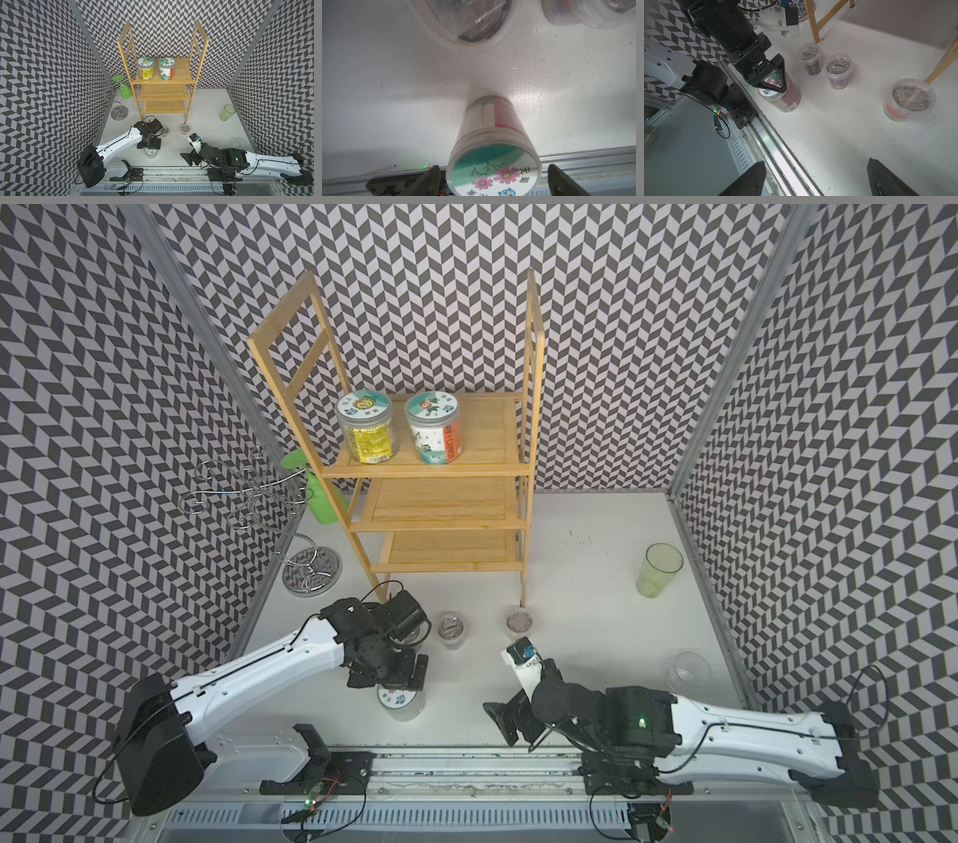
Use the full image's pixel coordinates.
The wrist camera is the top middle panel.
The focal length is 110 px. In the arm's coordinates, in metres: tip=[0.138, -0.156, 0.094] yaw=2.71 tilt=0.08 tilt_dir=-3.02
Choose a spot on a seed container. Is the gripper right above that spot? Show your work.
Seed container: pixel (493, 152)
Spot straight below the gripper: (487, 166)
Offset right in the image ≈ 0.004 m
Offset up in the image ≈ 0.020 m
Image right, in the arm's axes = (cos(yaw), sin(yaw)) = (cos(2.71), sin(2.71)) = (-0.908, 0.418)
Image up, in the arm's axes = (-sin(yaw), cos(yaw)) = (-0.418, -0.908)
Move = offset right × image right + offset up × image up = 0.004 × (-0.908, 0.418) + 0.020 × (-0.418, -0.908) = (-0.012, -0.016) m
Target = tip + move = (0.138, -0.156) + (-0.012, -0.016) = (0.126, -0.172) m
Length of the move = √((-0.012)² + (-0.016)²) = 0.02000 m
Lined up (within 0.02 m)? 0.02000 ≥ 0.02, so no
